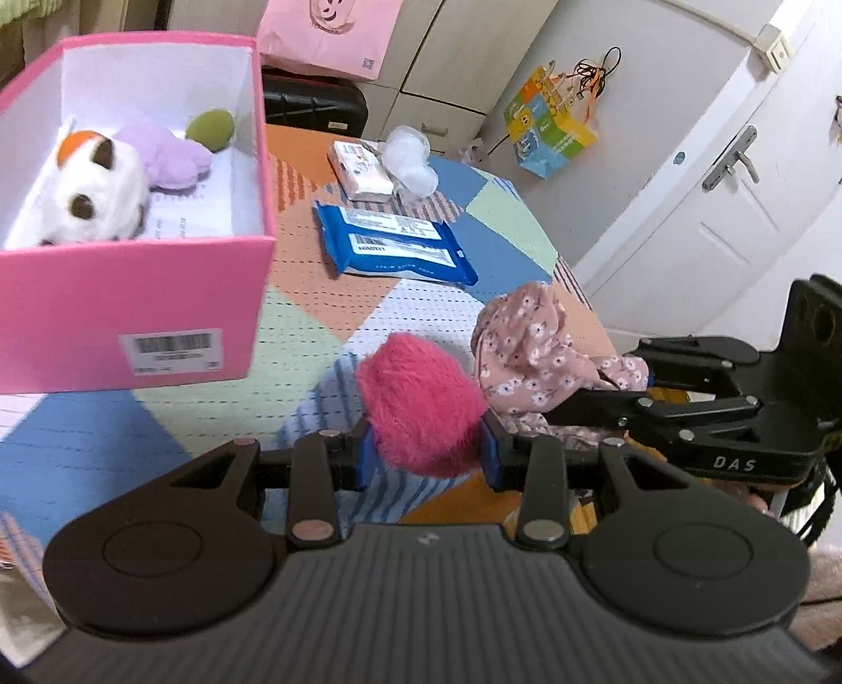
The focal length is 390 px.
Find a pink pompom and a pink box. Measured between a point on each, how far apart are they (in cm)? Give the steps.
Pink pompom: pixel (425, 409), depth: about 13.3 cm
Pink box: pixel (162, 307), depth: about 13.3 cm
Offset across the image: about 11.2 cm
Depth offset = 13.3 - 13.3 = 0.0 cm
Total distance = sqrt(offset across the image^2 + depth offset^2) = sqrt(11.2^2 + 0.0^2) = 11.2 cm
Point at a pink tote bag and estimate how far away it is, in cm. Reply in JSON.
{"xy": [302, 36], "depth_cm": 68.3}
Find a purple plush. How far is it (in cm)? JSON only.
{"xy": [173, 162], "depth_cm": 24.2}
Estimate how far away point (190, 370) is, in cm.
17.7
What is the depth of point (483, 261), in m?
0.38
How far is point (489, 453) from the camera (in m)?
0.12
